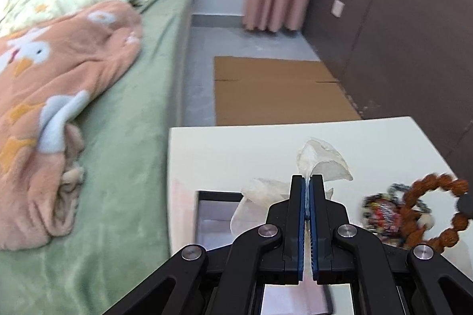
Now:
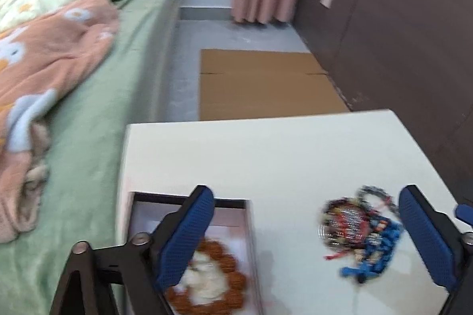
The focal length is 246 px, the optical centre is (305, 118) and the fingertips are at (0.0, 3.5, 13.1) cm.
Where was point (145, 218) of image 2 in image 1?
[203, 217]
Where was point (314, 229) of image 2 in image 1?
[357, 221]
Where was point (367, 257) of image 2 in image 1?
[401, 245]
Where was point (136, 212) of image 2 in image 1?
[200, 211]
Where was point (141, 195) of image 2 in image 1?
[204, 194]
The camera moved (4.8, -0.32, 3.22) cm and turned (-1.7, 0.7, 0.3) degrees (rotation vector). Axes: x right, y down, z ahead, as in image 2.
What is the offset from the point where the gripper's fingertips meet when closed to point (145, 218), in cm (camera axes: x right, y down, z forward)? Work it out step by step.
Same point in image 1: (203, 217)
Lens distortion: too large to triangulate
Depth by eye ≈ 17.8 cm
Right of the camera ≈ -14.8 cm
Down from the camera ≈ 9.3 cm
Offset = (right, down, depth) - fingertips = (-14.8, 9.3, 17.8) - (0.0, 3.5, 13.1) = (-14.8, 5.8, 4.7) cm
Is that point where the fingertips would close? no
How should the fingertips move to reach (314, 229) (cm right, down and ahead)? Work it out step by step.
Same point in image 1: (357, 221)
Lens distortion: too large to triangulate
Depth by eye ≈ 25.1 cm
Right of the camera ≈ 1.0 cm
Down from the camera ≈ 12.2 cm
Offset = (right, down, depth) - fingertips = (1.0, 12.2, 25.1) - (0.0, 3.5, 13.1) = (1.0, 8.7, 12.0) cm
Is that point where the fingertips would close? no
